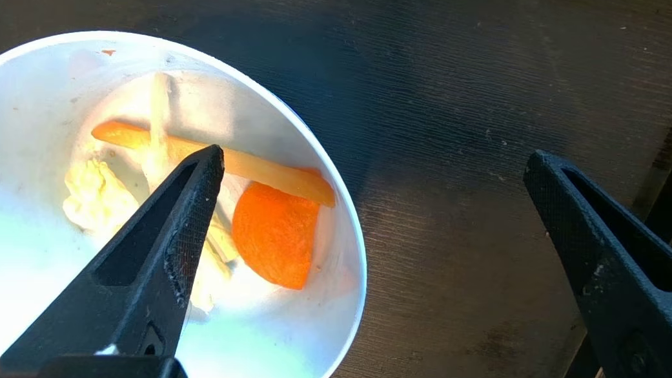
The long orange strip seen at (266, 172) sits 14cm from the camera.
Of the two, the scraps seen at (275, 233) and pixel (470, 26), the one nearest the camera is pixel (470, 26).
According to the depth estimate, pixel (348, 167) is 14cm from the camera.
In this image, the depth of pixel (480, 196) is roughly 14cm.
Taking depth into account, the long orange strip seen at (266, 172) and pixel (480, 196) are 7cm apart.
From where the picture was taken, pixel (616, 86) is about 12cm away.
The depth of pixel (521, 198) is 14cm.
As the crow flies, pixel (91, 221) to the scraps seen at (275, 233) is 7cm.
